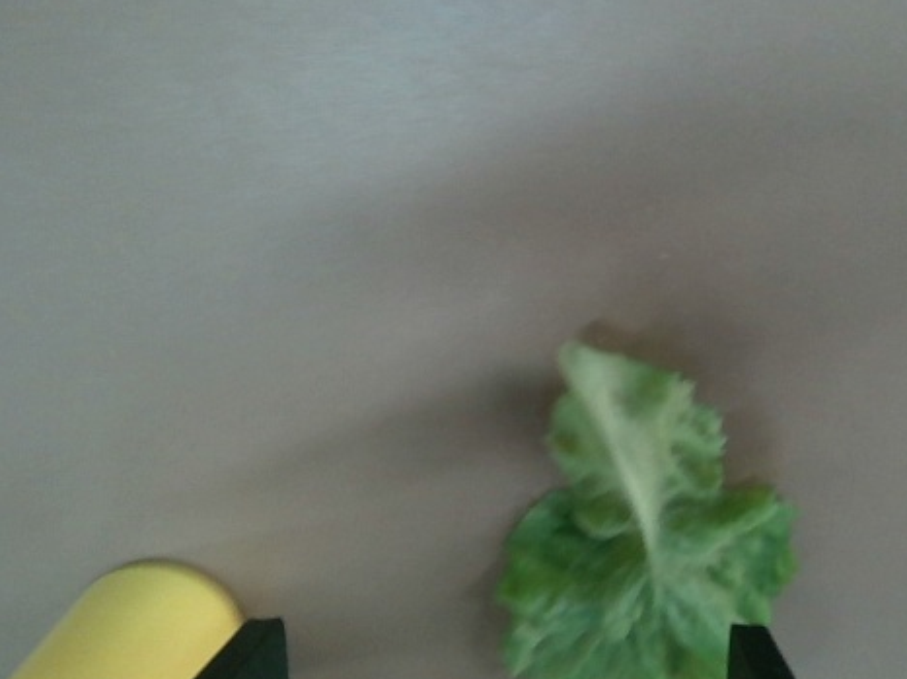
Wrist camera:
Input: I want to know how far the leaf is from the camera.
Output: 10.9 in
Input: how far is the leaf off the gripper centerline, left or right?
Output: Right: 1.6 in
